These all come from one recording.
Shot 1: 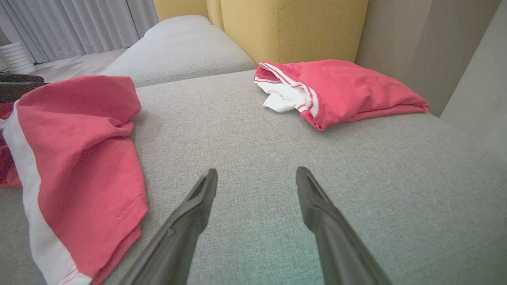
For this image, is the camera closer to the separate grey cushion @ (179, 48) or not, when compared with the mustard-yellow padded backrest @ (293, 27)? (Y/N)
N
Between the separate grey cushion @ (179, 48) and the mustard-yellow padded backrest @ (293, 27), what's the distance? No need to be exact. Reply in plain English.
~0.45m
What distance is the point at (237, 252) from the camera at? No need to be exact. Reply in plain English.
Maybe 0.15m.
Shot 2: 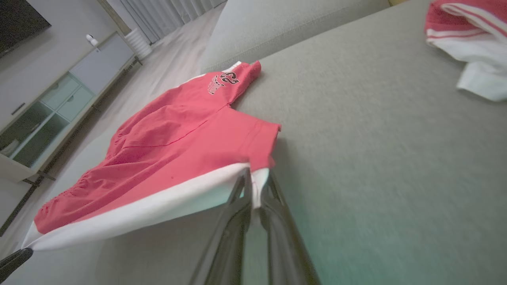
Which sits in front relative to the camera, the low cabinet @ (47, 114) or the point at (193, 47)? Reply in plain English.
The low cabinet @ (47, 114) sits closer.
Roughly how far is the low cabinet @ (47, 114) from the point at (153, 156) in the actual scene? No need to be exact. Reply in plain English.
My estimate is 2.16m.
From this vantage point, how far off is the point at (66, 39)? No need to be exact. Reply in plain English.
Maybe 2.15m.
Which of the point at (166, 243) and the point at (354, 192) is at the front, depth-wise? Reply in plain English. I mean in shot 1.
The closer one is the point at (166, 243).
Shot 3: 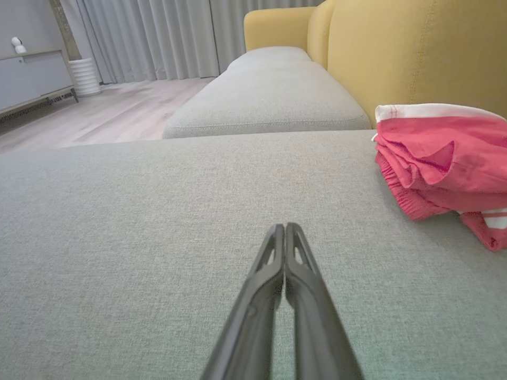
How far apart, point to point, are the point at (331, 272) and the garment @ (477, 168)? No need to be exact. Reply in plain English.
The distance is about 0.13m.
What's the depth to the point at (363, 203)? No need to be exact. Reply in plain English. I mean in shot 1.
Roughly 0.18m from the viewpoint.
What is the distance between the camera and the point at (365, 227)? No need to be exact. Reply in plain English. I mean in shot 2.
Approximately 0.14m.
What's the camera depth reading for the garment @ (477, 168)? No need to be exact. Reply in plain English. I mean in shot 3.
Somewhere near 0.17m.
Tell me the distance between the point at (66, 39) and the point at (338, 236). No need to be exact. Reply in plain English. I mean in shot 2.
That's roughly 3.33m.
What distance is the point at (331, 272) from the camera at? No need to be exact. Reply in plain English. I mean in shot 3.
Looks like 0.18m.
